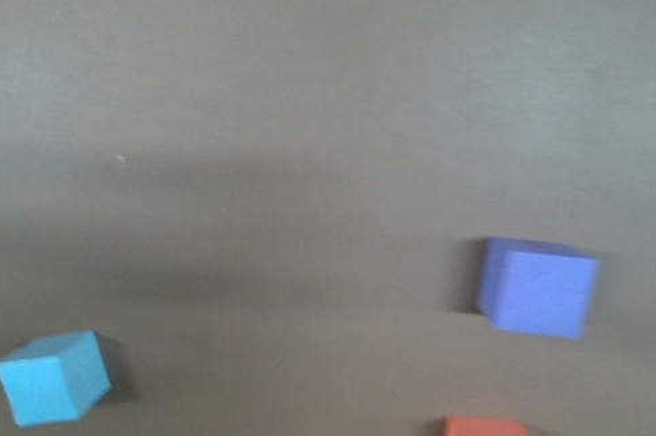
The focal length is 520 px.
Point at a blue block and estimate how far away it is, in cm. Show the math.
Pixel: (536, 288)
Opposite edges: (482, 278), (590, 296)
Apparent size = sqrt((590 - 482)**2 + (296 - 278)**2) = 109 px
Physical size ~ 8.1 cm
Distance = focal length * physical size / apparent size = 520 * 8.1 / 109 = 38.6 cm
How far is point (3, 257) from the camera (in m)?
0.482
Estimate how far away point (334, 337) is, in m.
0.465
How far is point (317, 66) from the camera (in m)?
0.404
